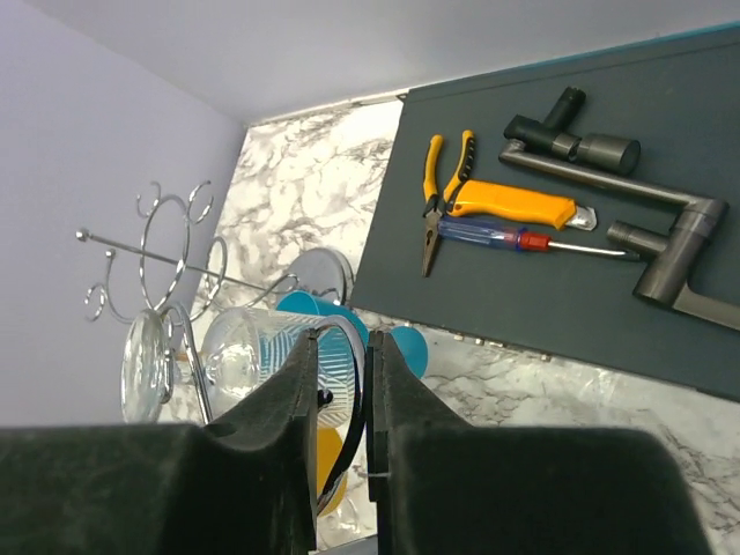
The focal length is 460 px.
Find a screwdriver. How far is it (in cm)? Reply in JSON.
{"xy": [476, 231], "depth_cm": 44.3}
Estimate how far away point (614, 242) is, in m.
0.353
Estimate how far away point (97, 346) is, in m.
0.838
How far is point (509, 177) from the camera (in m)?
0.448
